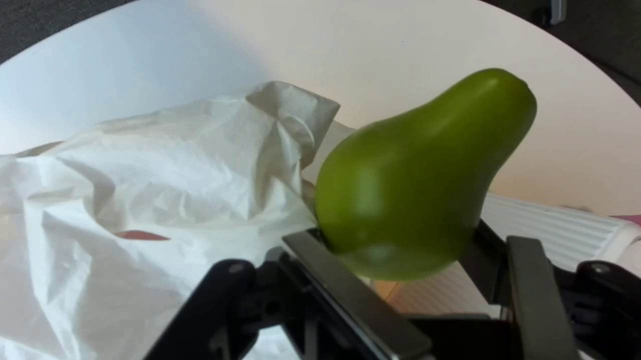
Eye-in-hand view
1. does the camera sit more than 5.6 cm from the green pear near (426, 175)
yes
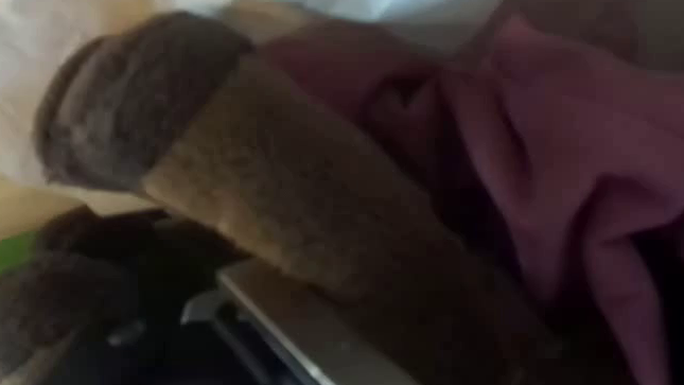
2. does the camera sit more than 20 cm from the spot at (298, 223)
no
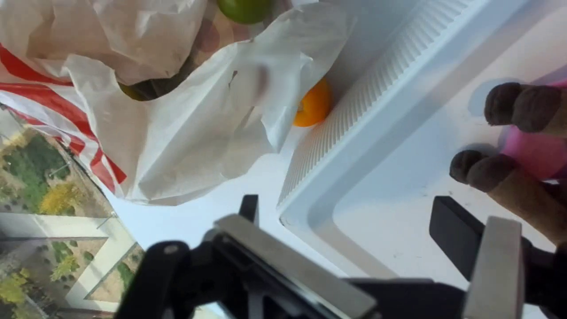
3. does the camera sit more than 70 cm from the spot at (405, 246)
no
